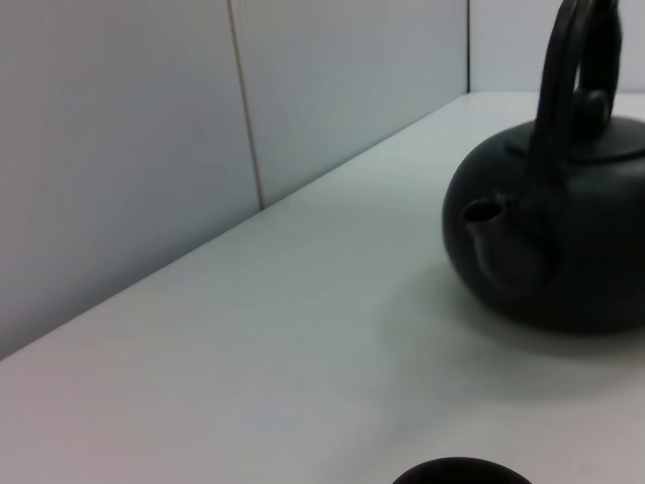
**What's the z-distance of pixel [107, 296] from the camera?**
415 mm

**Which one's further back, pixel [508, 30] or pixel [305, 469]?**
Pixel [508, 30]

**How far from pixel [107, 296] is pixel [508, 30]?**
557 mm

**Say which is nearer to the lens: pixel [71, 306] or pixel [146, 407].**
Pixel [146, 407]

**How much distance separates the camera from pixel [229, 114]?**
468 mm

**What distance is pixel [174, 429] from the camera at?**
281 mm

